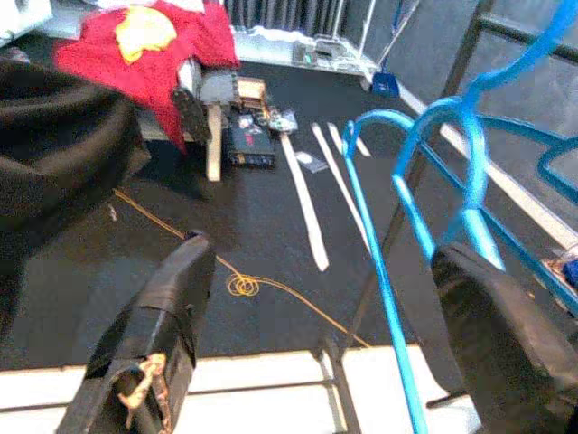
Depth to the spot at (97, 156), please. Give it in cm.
20.0 centimetres
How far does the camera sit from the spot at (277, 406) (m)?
0.820 metres
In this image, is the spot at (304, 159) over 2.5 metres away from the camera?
No
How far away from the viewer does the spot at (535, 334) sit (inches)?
2.6 inches
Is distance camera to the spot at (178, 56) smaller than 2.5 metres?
Yes
